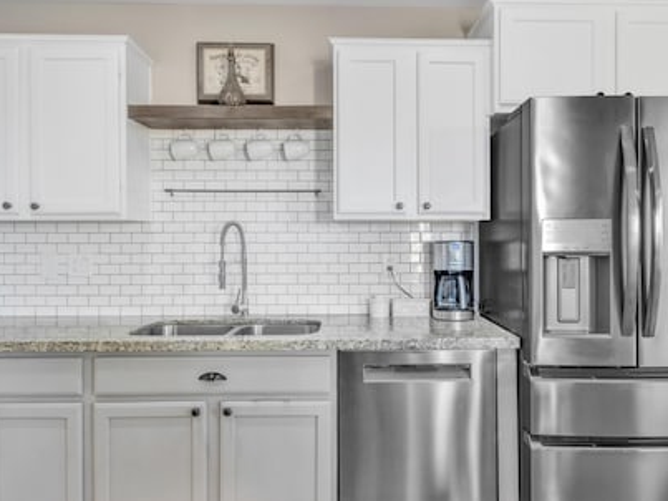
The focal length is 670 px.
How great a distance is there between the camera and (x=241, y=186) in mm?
3473

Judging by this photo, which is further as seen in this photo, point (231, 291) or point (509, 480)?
point (231, 291)

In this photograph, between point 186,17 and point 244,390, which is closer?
point 244,390

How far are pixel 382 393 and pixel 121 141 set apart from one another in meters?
1.62

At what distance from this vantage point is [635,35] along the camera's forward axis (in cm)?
293

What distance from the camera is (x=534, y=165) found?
97.6 inches

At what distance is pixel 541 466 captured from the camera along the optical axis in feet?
8.17

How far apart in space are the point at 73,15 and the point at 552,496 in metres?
3.17

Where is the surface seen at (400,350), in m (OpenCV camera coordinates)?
(0.26, 0.40, 2.66)

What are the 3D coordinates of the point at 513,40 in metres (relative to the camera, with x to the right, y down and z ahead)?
(0.80, -0.94, 2.96)

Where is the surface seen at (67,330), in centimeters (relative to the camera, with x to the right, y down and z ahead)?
(-114, 34, 295)

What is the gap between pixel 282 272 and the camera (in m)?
3.48

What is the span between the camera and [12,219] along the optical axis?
3136 mm

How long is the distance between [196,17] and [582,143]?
2.08m

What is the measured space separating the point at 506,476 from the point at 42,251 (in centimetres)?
248

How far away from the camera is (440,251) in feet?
10.2

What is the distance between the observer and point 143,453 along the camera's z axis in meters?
2.70

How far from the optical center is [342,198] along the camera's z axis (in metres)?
3.06

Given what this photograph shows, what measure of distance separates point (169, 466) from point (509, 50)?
89.5 inches

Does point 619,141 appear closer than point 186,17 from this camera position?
Yes

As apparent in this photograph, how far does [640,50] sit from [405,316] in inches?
63.8
